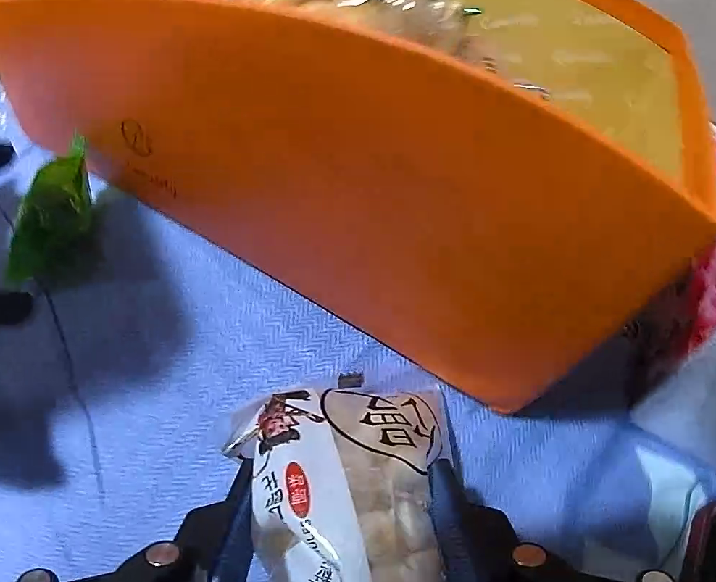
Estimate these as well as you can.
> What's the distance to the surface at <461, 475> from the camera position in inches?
Depth: 5.7in.
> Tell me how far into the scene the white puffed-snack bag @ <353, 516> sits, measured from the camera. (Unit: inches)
I'd estimate 3.6in.
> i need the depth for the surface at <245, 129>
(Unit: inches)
Maybe 4.7in.
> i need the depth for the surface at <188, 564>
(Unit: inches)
Approximately 2.6in.
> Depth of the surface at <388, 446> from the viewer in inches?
The camera is 4.4in from the surface at <388, 446>.
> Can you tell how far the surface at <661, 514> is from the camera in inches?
It's 5.4in away.
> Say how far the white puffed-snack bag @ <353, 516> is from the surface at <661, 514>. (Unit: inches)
Straight line: 5.6in.
